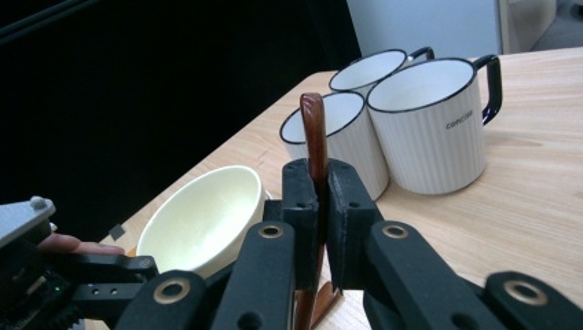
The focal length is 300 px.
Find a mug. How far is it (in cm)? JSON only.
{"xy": [403, 96], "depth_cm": 28.7}
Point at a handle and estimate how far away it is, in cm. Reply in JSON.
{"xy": [491, 61], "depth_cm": 25.8}
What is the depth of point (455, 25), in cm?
137.6
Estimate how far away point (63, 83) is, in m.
1.05
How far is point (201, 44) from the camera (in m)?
1.33
